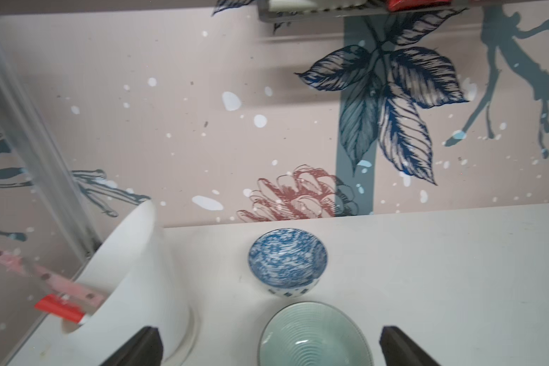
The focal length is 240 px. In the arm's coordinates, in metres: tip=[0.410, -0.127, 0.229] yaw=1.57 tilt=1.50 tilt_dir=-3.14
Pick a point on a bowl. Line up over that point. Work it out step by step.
Bowl: pixel (316, 360)
Where the gripper would land: below the picture
Offset right in the picture ≈ 0.039 m
Offset up in the picture ≈ 0.084 m
Picture right, in the arm's axes = (cos(yaw), sin(yaw)) = (cos(1.57), sin(1.57)) = (0.001, 1.000)
Picture up, in the arm's axes = (-sin(yaw), cos(yaw)) = (-1.000, 0.001)
Move = offset right · picture right + offset up · picture up = 0.039 · (0.001, 1.000) + 0.084 · (-1.000, 0.001) = (-0.084, 0.039) m
Target = tip + move = (0.410, -0.127) + (-0.084, 0.039) = (0.326, -0.088) m
Length of the move = √((-0.084)² + 0.039²) = 0.093 m
Lined up before moving (within 0.02 m)? 0.093 ≥ 0.02, so no
